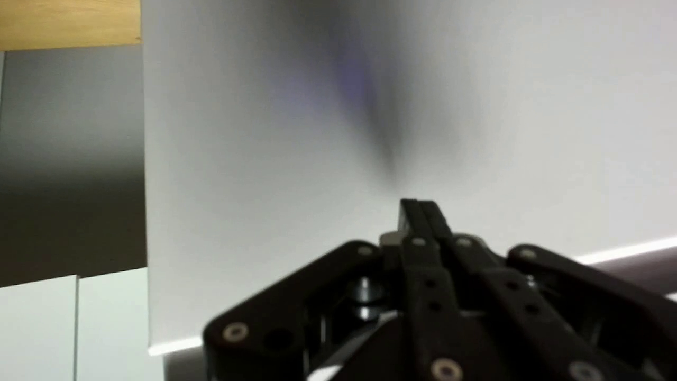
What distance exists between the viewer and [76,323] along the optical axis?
0.717m

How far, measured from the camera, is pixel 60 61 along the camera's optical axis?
935mm

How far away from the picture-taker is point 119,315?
0.727 metres

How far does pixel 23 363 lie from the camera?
2.253 feet

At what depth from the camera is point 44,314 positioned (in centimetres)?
72.0

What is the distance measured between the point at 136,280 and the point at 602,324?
2.657 feet

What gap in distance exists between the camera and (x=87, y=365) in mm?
692

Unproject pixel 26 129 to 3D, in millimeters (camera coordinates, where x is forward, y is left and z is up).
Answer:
(872, 705, 141)

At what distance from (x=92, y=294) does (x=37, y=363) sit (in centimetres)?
13.6

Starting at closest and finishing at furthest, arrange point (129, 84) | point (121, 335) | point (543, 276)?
point (543, 276) → point (121, 335) → point (129, 84)

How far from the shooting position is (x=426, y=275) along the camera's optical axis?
0.336ft

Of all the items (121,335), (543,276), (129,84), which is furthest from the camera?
(129,84)

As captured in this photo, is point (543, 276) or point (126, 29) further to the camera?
point (126, 29)

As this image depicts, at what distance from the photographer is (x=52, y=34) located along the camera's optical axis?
2.672 feet

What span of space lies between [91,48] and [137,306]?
652mm

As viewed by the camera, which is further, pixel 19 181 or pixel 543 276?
pixel 19 181

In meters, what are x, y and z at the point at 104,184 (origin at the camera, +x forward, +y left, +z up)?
(0.848, 0.515, 0.016)

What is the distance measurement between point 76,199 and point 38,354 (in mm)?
309

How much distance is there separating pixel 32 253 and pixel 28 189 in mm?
144

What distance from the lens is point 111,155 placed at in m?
0.871

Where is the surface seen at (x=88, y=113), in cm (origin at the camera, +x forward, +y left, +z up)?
(89.9, 58.3, 18.2)

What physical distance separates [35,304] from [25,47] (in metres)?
0.547

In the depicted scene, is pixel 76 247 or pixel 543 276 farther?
pixel 76 247
